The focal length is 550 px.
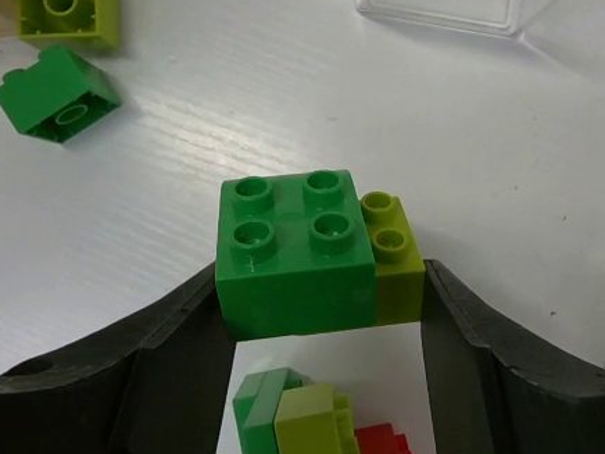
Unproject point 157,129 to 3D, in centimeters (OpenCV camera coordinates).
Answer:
(-6.1, -4.1, 23.5)

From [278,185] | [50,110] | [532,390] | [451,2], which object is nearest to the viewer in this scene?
[532,390]

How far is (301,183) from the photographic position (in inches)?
5.19

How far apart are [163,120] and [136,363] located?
0.169 metres

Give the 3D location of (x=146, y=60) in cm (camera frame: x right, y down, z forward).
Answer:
(-6.6, -7.1, 23.5)

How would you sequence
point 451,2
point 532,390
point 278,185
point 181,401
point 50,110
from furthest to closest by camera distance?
1. point 451,2
2. point 50,110
3. point 278,185
4. point 181,401
5. point 532,390

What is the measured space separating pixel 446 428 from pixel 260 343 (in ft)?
0.444

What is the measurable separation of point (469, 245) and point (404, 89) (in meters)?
0.072

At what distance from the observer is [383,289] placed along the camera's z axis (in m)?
0.132

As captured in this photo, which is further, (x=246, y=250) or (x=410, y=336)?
(x=410, y=336)

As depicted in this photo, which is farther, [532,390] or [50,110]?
[50,110]

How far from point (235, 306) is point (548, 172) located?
0.170 meters

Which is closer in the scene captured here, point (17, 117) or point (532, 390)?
point (532, 390)

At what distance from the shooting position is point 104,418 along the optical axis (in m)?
0.073

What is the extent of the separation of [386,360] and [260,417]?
72mm

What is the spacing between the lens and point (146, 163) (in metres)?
0.236

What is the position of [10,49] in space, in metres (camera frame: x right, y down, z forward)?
(-0.124, -0.076, 0.238)

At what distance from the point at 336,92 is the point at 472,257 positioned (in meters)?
0.092

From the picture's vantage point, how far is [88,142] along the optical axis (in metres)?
0.237

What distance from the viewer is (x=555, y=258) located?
22.7 cm

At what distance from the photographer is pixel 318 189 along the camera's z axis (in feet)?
0.432

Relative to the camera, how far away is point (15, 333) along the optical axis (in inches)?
9.47

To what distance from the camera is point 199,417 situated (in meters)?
0.114
